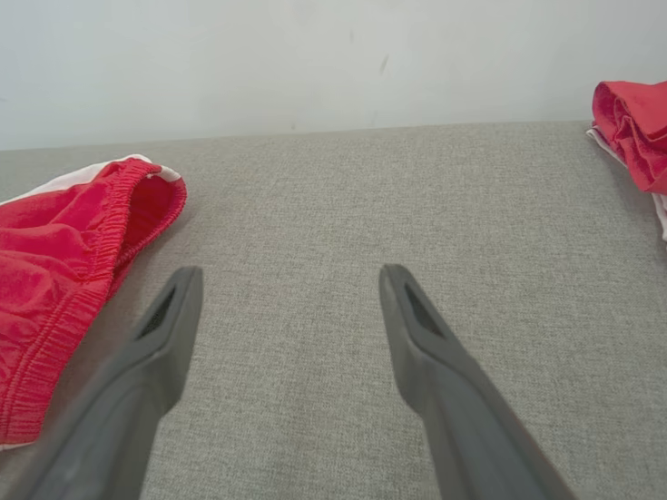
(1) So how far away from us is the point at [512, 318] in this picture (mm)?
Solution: Roughly 206 mm
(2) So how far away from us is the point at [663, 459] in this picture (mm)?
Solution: Roughly 160 mm
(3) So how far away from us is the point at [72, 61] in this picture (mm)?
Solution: Roughly 528 mm
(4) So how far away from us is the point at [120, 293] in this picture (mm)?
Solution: Roughly 251 mm
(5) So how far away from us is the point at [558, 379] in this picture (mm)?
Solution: Roughly 184 mm
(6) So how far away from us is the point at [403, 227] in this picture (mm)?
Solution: Roughly 261 mm
